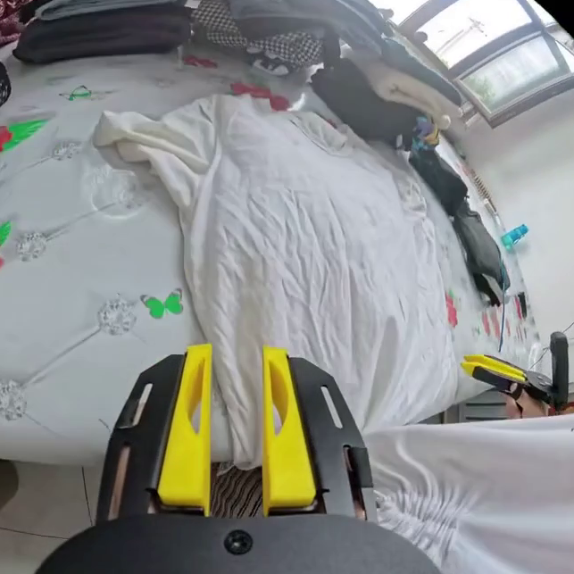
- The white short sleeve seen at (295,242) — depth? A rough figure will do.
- 30cm.
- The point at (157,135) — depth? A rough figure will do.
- 27cm.
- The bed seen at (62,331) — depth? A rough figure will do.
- 14cm.
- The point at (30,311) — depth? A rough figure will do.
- 13cm.
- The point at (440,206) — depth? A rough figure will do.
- 70cm.
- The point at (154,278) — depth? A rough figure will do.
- 20cm.
